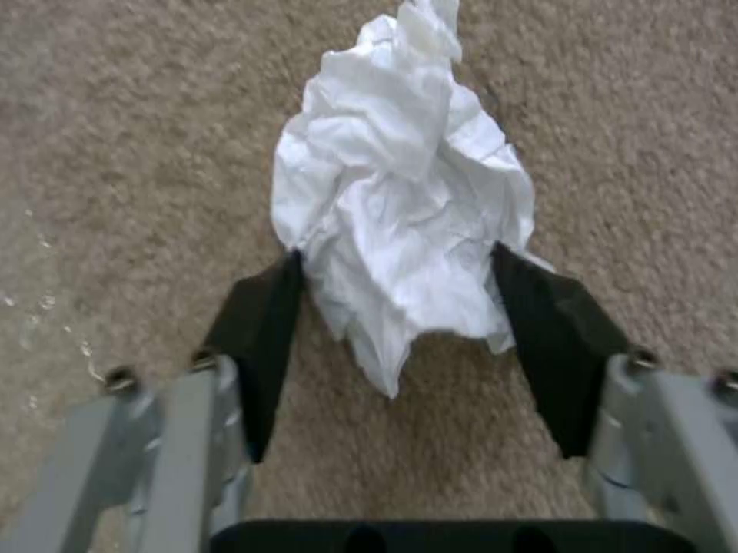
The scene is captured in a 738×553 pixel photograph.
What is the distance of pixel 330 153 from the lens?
0.12m

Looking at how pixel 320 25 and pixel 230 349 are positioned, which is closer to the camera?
pixel 230 349

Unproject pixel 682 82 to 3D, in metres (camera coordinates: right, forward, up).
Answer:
(0.116, 0.138, 0.054)

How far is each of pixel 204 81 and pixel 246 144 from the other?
0.078 feet

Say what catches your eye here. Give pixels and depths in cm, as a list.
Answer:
- crumpled white tissue [400, 191]: 11.6 cm

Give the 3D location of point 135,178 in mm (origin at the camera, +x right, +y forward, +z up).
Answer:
(-85, 135, 27)

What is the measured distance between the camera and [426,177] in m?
0.12

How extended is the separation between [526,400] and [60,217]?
17.4 centimetres

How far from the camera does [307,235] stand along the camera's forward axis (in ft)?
0.40

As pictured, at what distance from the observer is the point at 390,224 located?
0.378ft

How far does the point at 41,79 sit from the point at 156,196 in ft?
0.18

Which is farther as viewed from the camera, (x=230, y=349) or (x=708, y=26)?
(x=708, y=26)

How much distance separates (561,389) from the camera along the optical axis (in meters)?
0.09

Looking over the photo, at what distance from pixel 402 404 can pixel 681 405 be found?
0.270 ft

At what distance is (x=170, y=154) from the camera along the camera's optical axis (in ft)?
0.45

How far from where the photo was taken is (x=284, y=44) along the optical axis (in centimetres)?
13.8

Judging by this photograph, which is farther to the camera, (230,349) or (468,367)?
(468,367)

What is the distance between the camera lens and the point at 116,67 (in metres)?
0.14
